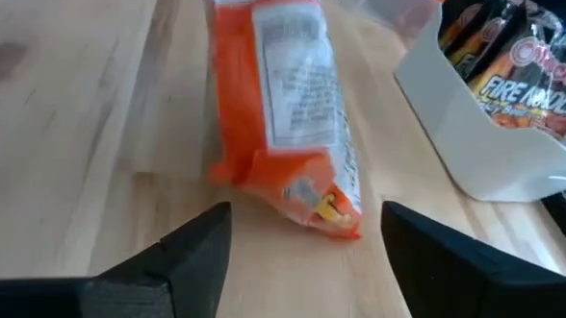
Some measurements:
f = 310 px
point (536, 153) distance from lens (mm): 229
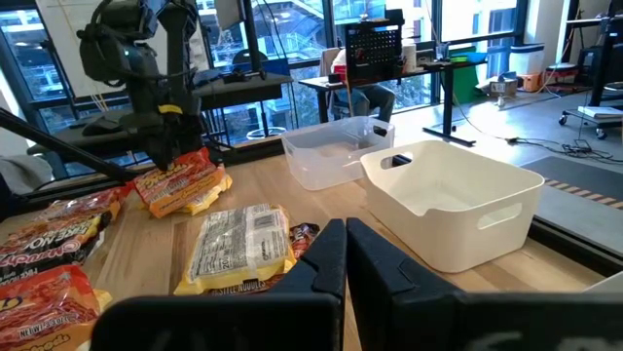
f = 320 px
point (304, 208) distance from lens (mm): 507
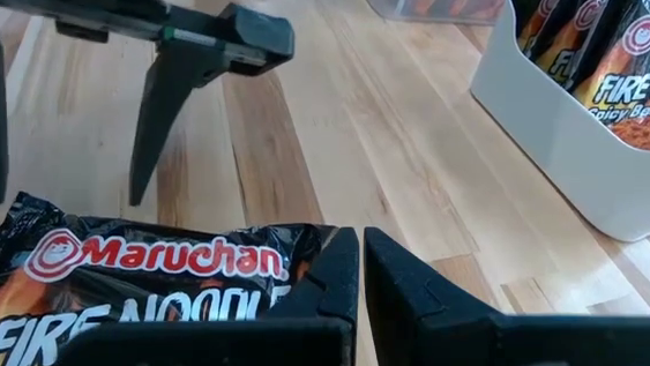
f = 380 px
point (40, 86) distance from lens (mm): 238
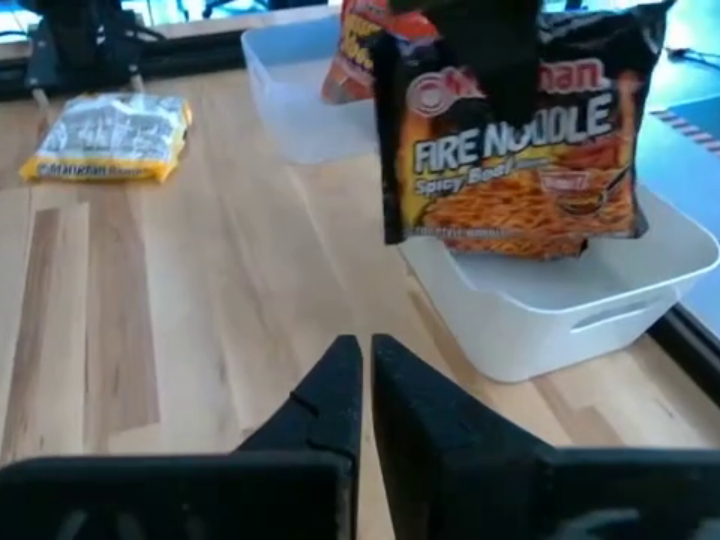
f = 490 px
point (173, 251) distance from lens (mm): 374
